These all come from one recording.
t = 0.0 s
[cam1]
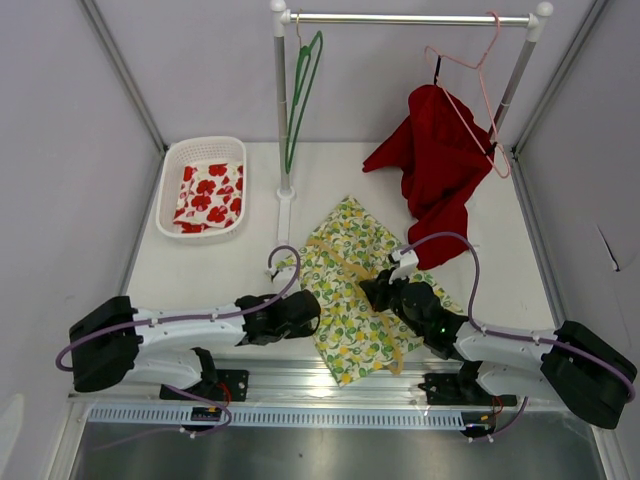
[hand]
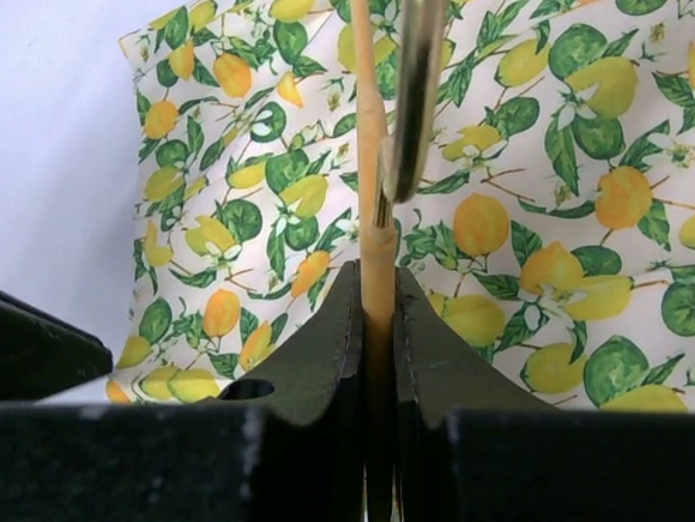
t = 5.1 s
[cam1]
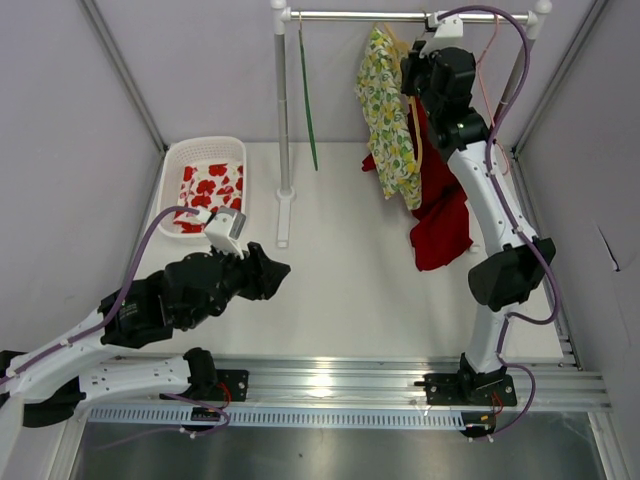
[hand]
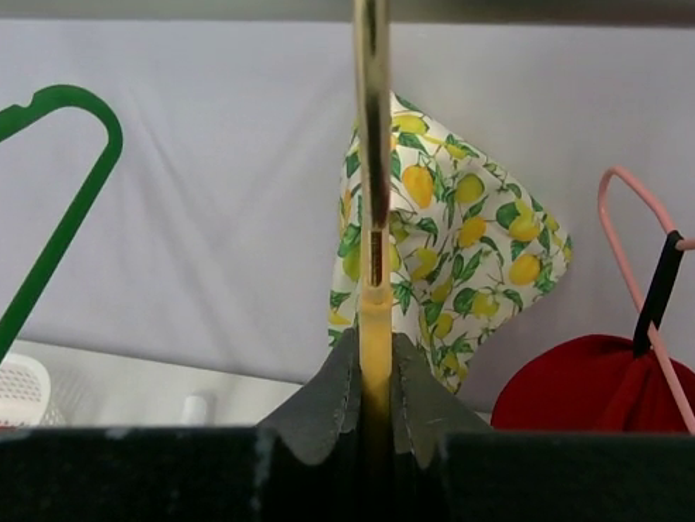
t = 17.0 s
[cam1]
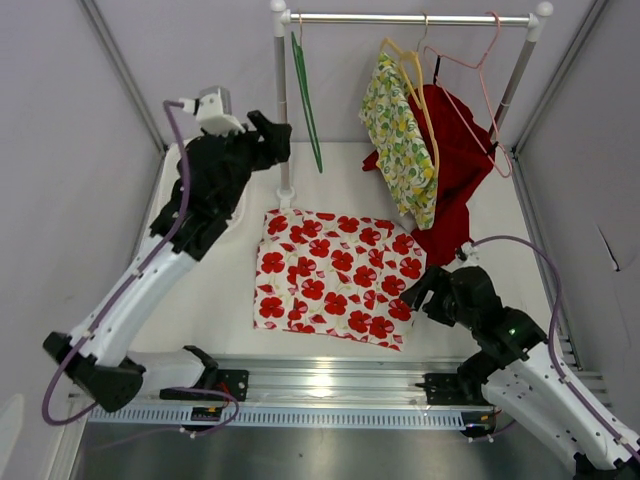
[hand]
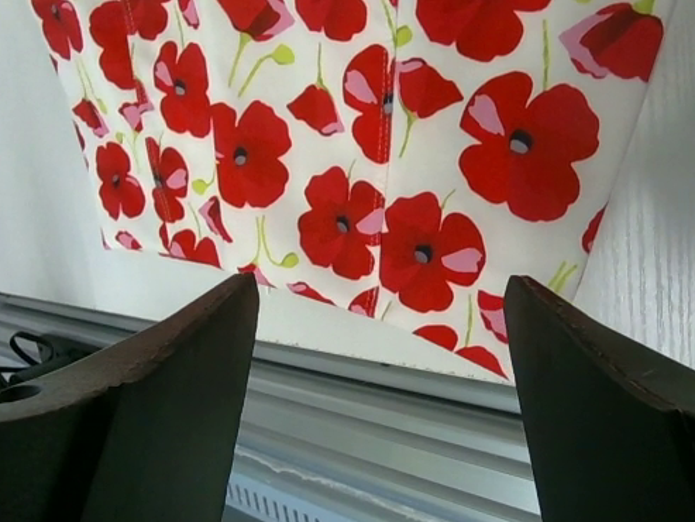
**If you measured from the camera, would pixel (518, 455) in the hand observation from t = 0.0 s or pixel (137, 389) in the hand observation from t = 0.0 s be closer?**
Measured from the camera, the closer of pixel (518, 455) in the hand observation from t = 0.0 s and pixel (137, 389) in the hand observation from t = 0.0 s is pixel (518, 455) in the hand observation from t = 0.0 s.

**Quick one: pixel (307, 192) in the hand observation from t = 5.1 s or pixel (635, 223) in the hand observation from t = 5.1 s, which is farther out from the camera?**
Out of pixel (635, 223) in the hand observation from t = 5.1 s and pixel (307, 192) in the hand observation from t = 5.1 s, the one further from the camera is pixel (307, 192) in the hand observation from t = 5.1 s.

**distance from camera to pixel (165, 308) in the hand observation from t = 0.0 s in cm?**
The depth of pixel (165, 308) in the hand observation from t = 0.0 s is 27.0cm.

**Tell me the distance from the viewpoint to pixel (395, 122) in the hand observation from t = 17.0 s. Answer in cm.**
The distance from the camera to pixel (395, 122) in the hand observation from t = 17.0 s is 27.6cm.

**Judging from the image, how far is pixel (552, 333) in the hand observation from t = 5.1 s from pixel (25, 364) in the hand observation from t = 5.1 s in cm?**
Straight-line distance, pixel (552, 333) in the hand observation from t = 5.1 s to pixel (25, 364) in the hand observation from t = 5.1 s: 51.7cm.

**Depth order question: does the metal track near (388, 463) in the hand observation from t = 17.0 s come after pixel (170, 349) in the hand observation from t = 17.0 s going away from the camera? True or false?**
True

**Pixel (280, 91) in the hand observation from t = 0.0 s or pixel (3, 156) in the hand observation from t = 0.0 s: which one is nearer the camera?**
In the comparison between pixel (280, 91) in the hand observation from t = 0.0 s and pixel (3, 156) in the hand observation from t = 0.0 s, the closer to the camera is pixel (280, 91) in the hand observation from t = 0.0 s.

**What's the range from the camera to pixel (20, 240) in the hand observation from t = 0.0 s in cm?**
Seen from the camera, pixel (20, 240) in the hand observation from t = 0.0 s lies at a depth of 35.4cm.

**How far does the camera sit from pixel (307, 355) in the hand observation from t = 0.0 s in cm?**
The z-distance from the camera to pixel (307, 355) in the hand observation from t = 0.0 s is 9.2cm.

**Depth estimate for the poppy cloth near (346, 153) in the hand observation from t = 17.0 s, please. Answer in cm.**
From the lens, the poppy cloth near (346, 153) in the hand observation from t = 17.0 s is about 30.0cm away.

